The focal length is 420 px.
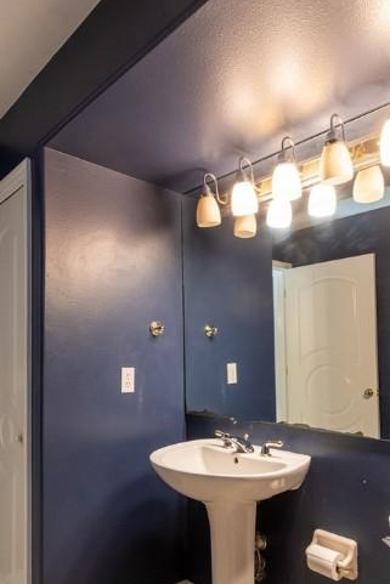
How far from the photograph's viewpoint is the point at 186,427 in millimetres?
2063

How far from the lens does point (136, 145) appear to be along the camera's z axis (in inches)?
67.3

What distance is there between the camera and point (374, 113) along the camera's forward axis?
1.50 m

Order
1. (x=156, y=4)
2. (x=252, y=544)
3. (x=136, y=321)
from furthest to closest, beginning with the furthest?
(x=136, y=321) → (x=252, y=544) → (x=156, y=4)

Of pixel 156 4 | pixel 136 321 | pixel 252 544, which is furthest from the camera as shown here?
pixel 136 321

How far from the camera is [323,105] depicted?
4.80 feet

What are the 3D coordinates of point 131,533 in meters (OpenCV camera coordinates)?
(-0.29, 1.12, 1.80)

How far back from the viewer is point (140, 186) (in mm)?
2050

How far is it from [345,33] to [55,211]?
3.82 ft

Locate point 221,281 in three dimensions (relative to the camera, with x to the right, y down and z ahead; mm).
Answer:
(136, -44, 2161)

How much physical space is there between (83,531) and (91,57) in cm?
176

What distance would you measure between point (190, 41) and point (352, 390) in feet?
4.17

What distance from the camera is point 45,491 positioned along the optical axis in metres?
1.55

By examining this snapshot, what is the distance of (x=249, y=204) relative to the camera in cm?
172

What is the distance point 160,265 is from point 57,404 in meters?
0.83

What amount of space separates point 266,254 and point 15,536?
1697 millimetres

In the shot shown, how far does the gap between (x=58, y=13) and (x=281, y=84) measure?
2.56 ft

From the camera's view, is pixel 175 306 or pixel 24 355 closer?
pixel 24 355

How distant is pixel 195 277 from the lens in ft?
7.21

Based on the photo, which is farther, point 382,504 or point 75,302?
point 75,302

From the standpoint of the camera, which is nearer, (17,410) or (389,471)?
(389,471)

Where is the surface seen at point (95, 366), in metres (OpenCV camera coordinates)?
(-0.43, 0.33, 1.76)

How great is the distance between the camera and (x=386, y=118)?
4.67 feet
